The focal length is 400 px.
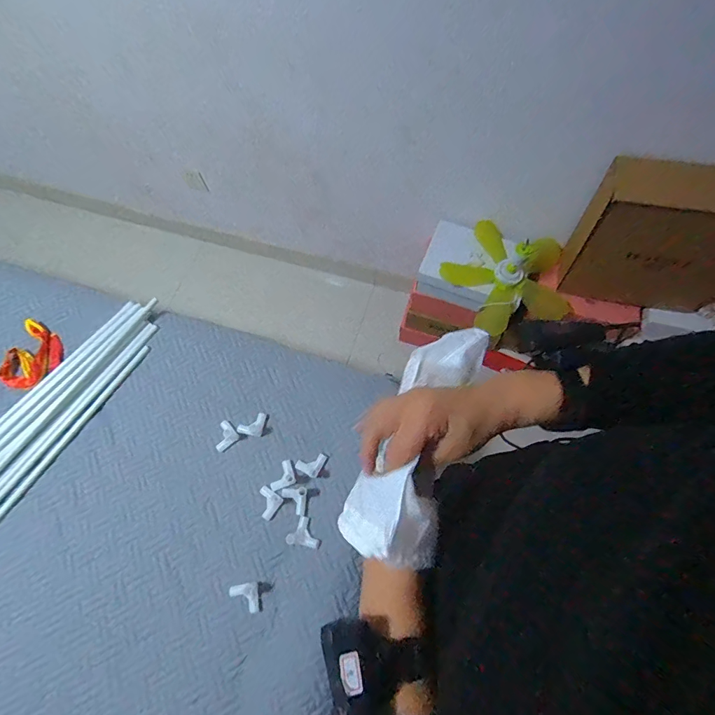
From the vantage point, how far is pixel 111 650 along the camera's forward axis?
79.5 cm

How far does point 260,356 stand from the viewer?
1.005 metres

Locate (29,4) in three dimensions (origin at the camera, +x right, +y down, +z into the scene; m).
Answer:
(-0.961, -1.035, 1.189)

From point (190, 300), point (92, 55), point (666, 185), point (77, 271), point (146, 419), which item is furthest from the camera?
point (77, 271)

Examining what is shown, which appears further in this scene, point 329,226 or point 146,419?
point 329,226

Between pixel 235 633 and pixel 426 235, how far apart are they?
1211mm

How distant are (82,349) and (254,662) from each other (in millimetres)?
827

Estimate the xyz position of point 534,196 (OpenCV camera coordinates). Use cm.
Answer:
(45.1, -41.0, 100.5)

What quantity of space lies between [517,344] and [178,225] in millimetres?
1447

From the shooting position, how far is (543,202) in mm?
1004

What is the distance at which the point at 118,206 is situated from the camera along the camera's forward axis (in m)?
1.768

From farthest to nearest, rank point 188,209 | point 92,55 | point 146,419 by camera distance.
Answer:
point 188,209 → point 92,55 → point 146,419

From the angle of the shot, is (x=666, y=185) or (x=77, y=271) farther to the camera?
(x=77, y=271)

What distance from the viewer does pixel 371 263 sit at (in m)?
1.552

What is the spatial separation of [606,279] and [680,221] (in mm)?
280

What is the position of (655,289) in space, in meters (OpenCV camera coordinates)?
(0.821, -0.188, 1.081)

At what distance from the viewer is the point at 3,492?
0.956 m

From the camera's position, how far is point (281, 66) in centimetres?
104.0

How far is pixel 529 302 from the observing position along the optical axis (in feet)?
3.577

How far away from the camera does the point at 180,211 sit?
1636mm

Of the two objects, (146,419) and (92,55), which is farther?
(92,55)

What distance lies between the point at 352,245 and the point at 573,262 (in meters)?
0.760

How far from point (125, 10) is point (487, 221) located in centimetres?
115.8
